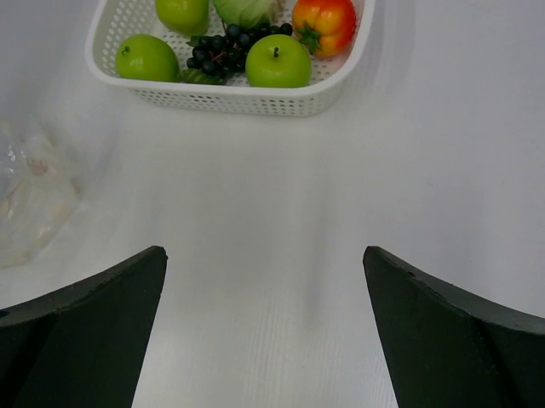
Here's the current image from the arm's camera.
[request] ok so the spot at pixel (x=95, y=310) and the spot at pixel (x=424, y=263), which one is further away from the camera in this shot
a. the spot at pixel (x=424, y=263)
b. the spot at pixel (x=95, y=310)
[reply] a
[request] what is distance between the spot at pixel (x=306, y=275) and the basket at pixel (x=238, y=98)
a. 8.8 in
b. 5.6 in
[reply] a
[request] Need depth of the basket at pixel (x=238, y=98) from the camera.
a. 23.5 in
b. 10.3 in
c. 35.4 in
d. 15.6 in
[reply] d
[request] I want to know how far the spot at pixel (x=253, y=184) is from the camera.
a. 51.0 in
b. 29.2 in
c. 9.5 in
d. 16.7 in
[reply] d
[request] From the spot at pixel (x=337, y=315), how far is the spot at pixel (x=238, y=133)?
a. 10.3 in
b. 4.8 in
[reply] a
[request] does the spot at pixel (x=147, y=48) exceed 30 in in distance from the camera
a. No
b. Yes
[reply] a
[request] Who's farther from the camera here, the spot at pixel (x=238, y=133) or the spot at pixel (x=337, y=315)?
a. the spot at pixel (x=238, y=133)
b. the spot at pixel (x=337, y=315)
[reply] a
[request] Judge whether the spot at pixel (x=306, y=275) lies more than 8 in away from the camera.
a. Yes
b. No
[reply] a
